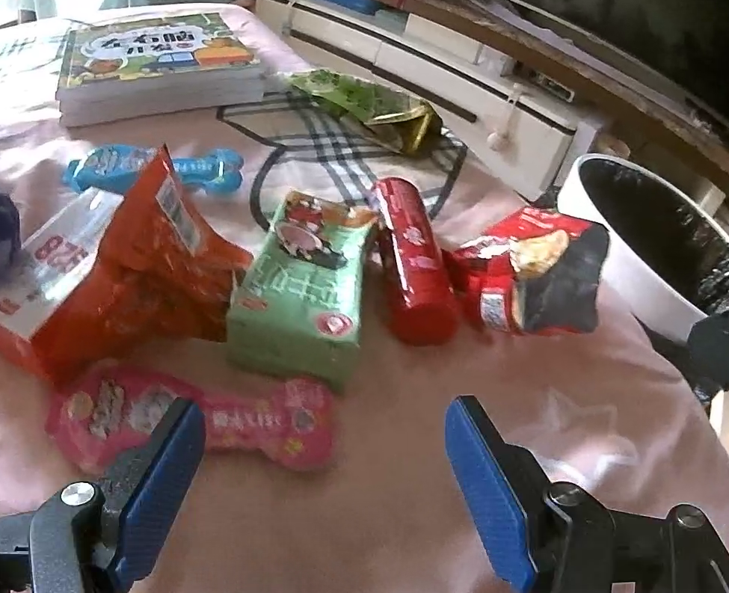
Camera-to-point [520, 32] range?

97.8 centimeters

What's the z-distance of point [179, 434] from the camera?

9.6 centimeters

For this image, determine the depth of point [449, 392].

19.1 centimeters

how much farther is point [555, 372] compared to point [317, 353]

5.0 centimeters

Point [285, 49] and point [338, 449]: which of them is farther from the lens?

point [285, 49]

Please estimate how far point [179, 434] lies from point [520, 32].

120.6 centimeters

